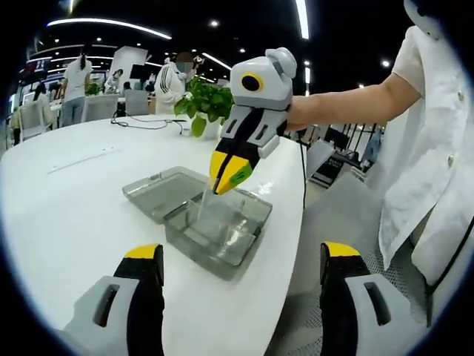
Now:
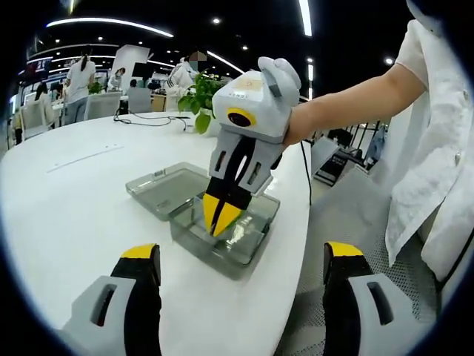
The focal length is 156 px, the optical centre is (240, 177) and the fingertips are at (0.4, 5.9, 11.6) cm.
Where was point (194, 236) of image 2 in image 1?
[188, 238]
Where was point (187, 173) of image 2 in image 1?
[182, 177]
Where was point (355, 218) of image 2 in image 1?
[348, 222]
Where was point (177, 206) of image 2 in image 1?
[172, 209]
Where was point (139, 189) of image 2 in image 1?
[136, 193]
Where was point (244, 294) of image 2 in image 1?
[236, 295]
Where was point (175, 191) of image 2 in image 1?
[170, 195]
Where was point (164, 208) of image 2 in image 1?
[160, 211]
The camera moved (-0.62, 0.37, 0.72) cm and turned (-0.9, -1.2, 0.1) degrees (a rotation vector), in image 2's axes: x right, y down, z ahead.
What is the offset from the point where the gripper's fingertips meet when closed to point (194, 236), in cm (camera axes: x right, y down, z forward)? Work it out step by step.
Same point in image 1: (188, 238)
Lens distortion: small
Without the rotation = (188, 238) rotated by (0.9, 1.2, -0.1) degrees = (192, 235)
Parallax in x = 192 − 194 = -2 px, too small to triangulate
Estimated depth ≈ 16.2 cm
Right of the camera ≈ -5.2 cm
Down from the camera ≈ 6.7 cm
From the fingertips = (right, down, depth) − fingertips = (-5.2, 6.7, 16.2) − (0.4, 5.9, 11.6) = (-5.6, 0.8, 4.6) cm
If I closed now, would that point be between the fingertips? no
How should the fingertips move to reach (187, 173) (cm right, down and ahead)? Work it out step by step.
Same point in image 1: (182, 177)
Lens distortion: small
Without the rotation = (182, 177) rotated by (0.9, 1.2, -0.1) degrees = (186, 175)
Parallax in y = 175 − 173 = 2 px, too small to triangulate
Estimated depth ≈ 32.3 cm
Right of the camera ≈ -11.3 cm
Down from the camera ≈ -0.7 cm
From the fingertips = (right, down, depth) − fingertips = (-11.3, -0.7, 32.3) − (0.4, 5.9, 11.6) = (-11.7, -6.6, 20.7) cm
If I closed now, would that point be between the fingertips? no
